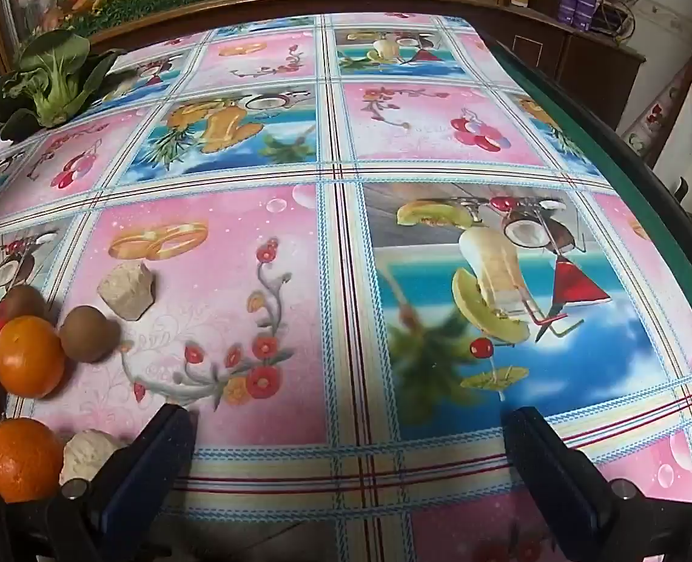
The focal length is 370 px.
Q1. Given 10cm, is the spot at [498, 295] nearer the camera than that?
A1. No.

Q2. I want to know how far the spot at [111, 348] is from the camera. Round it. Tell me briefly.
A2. Measured from the camera, the spot at [111, 348] is 12cm away.

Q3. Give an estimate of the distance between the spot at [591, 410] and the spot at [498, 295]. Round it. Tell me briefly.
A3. Taking depth into account, the spot at [591, 410] and the spot at [498, 295] are 6cm apart.

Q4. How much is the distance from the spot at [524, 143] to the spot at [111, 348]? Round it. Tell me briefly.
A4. The spot at [111, 348] lies at a distance from the spot at [524, 143] of about 26cm.

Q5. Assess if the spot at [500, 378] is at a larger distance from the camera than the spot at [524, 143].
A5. No.

